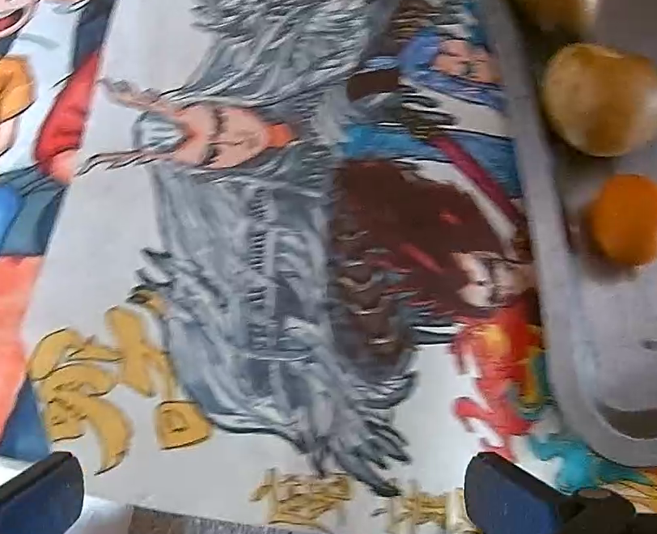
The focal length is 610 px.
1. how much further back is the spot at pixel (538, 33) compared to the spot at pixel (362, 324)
4.4 cm
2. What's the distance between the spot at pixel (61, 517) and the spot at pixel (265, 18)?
21.0 cm
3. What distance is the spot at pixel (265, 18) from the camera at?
24.2 cm
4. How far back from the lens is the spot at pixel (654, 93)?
19.4 cm
